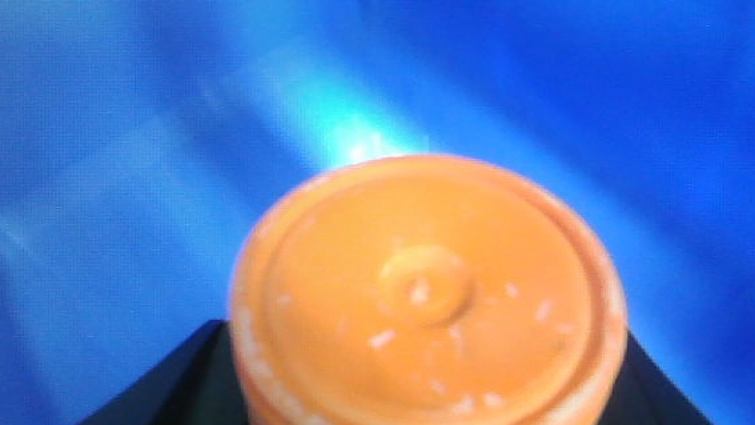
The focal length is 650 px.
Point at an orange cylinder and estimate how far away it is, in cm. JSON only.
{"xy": [428, 321], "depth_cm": 7.7}
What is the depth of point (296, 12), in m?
0.414
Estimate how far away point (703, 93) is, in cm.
27.0
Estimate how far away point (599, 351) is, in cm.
7.5
